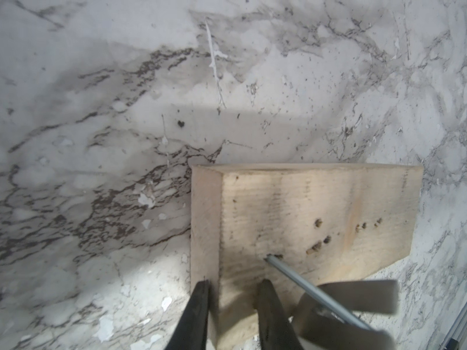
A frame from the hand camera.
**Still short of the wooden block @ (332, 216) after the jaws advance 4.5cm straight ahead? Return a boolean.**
False

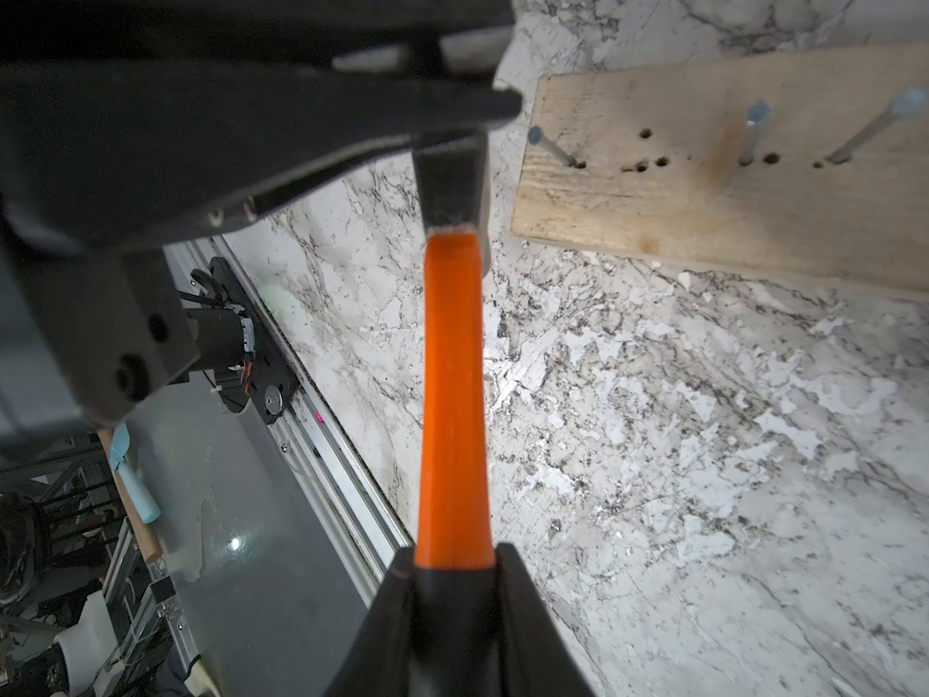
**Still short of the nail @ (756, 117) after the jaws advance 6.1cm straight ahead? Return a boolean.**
True

